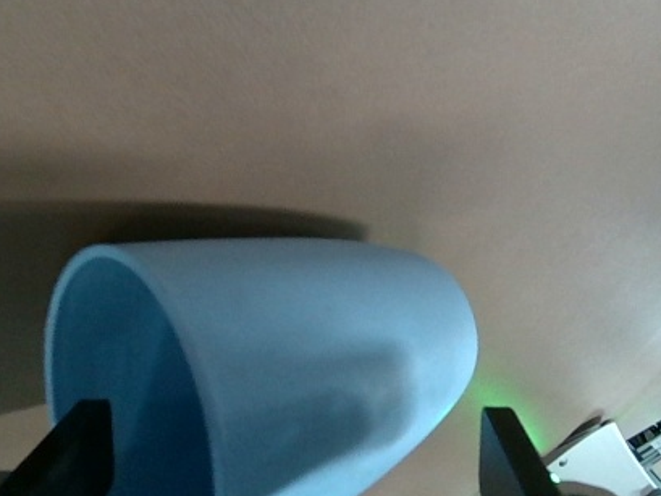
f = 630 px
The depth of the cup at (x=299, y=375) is 131 mm.
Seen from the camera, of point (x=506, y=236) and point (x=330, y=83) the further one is point (x=506, y=236).
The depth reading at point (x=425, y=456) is 460 mm.
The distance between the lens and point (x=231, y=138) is 153 mm.
